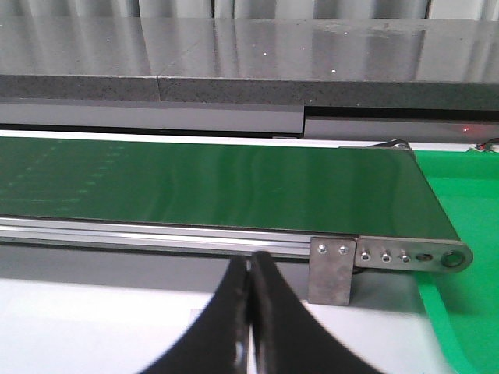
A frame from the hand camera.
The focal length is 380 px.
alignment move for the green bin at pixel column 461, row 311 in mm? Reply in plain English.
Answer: Translate 166 mm to the right and 134 mm down.
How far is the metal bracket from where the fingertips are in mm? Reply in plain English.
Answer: The metal bracket is 194 mm away.
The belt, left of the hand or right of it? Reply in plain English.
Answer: Looks like left.
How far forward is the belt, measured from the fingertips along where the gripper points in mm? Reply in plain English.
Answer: 229 mm along the approach axis.
